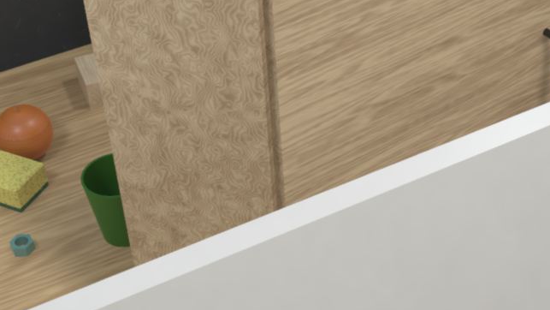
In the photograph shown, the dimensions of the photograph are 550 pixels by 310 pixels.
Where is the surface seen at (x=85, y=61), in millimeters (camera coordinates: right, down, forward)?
(-269, -133, 1616)

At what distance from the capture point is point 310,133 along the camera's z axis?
0.98m

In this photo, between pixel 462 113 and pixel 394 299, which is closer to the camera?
pixel 394 299

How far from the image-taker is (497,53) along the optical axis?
3.572 feet

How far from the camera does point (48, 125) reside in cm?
149.3

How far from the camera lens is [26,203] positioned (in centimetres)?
144.1

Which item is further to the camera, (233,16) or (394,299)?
(233,16)

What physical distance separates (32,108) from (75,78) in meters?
0.18

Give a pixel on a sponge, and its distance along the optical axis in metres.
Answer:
(3, 179), 1.430 metres

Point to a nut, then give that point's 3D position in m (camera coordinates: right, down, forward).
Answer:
(20, 241), at (-0.310, 0.106, 1.386)

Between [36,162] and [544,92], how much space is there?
25.81 inches

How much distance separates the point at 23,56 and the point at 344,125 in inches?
34.56

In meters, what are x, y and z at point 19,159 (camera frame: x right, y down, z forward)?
(-0.328, 0.006, 1.459)

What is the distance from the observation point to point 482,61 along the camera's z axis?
1.08 meters

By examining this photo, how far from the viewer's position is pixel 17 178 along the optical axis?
1430 mm

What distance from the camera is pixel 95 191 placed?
1.37 m

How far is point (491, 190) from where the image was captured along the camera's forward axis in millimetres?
754

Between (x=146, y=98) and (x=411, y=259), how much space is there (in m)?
0.33
